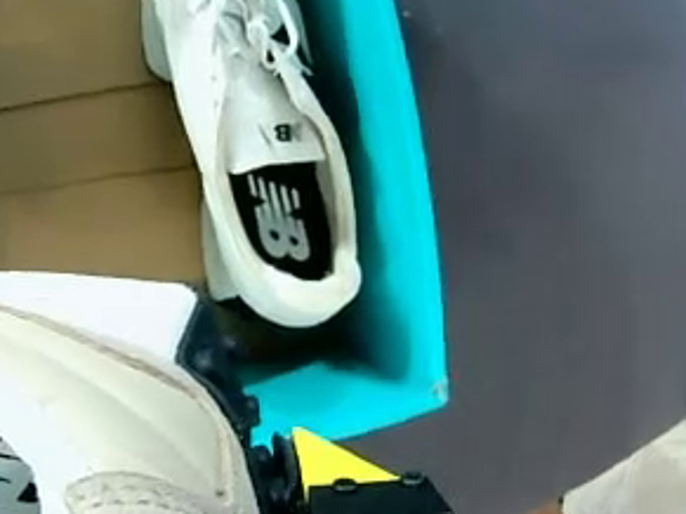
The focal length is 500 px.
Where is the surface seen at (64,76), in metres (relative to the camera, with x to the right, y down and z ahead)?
(-0.194, -0.130, 0.298)

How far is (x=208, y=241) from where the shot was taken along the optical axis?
1.069 ft

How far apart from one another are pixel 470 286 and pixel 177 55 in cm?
29.0

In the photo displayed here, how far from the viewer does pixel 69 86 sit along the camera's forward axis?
30.0 centimetres

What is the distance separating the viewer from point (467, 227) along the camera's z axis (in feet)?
1.347

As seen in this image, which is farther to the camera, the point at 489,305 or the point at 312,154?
the point at 489,305

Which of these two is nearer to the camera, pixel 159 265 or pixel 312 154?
pixel 312 154

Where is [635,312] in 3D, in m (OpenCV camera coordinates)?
(0.332, 0.063, 0.490)

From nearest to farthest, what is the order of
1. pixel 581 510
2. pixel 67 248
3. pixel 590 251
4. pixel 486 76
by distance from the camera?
pixel 67 248 → pixel 486 76 → pixel 590 251 → pixel 581 510

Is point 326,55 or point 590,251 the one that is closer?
point 326,55

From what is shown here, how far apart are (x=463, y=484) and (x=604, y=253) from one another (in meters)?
0.265

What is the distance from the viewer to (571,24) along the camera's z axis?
0.451 m

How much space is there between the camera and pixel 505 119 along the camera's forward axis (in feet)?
1.381

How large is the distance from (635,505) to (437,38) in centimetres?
130.6

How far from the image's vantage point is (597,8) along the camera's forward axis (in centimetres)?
46.7

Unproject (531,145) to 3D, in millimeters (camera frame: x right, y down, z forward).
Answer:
(177, -100, 431)

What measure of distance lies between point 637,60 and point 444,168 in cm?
33.0

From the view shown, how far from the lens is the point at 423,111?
394mm

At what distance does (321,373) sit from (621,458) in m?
0.438

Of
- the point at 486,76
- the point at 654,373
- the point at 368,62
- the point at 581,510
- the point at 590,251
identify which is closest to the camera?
the point at 368,62

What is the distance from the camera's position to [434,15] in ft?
1.300

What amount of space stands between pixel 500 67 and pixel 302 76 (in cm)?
23.1

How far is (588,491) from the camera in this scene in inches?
40.31
